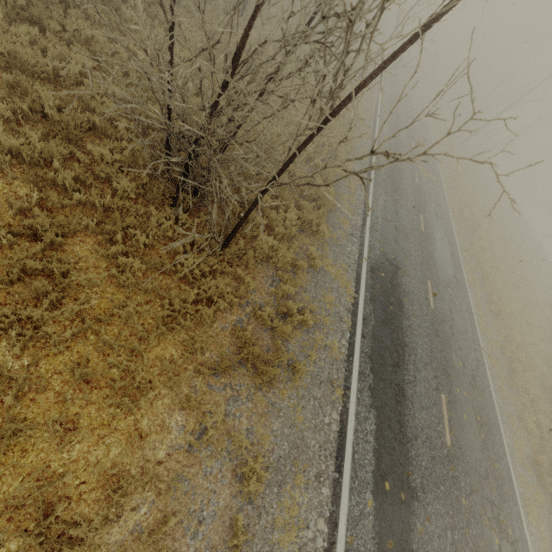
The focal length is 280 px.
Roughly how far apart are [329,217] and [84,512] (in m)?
9.80

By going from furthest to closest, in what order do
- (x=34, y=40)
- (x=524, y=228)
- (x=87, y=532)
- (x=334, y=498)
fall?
(x=524, y=228) > (x=34, y=40) > (x=334, y=498) > (x=87, y=532)

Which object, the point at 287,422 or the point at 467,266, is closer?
the point at 287,422

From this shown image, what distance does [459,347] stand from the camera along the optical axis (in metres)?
10.9

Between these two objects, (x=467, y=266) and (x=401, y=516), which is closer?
(x=401, y=516)

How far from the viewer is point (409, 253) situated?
12.2 meters

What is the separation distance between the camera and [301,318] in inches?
279

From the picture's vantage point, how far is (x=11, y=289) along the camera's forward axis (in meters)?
4.52

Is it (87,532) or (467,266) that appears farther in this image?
(467,266)

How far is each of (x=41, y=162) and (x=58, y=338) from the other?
3588 millimetres

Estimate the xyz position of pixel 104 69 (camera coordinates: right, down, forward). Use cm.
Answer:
(-463, -558, 746)

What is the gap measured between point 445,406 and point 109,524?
29.6ft

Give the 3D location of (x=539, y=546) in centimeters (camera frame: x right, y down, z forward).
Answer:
(815, 837, 854)

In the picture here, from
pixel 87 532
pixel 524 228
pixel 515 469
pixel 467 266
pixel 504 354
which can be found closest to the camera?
pixel 87 532

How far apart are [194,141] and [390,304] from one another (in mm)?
7889

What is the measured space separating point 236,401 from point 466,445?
24.9 ft

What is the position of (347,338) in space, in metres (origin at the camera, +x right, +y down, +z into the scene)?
(2.06, 1.81, 7.98)

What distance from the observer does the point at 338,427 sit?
6.46m

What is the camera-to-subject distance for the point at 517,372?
13.2 m

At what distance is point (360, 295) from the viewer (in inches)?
357

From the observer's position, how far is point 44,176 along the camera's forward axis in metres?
5.29

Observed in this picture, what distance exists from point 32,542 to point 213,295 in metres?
4.25
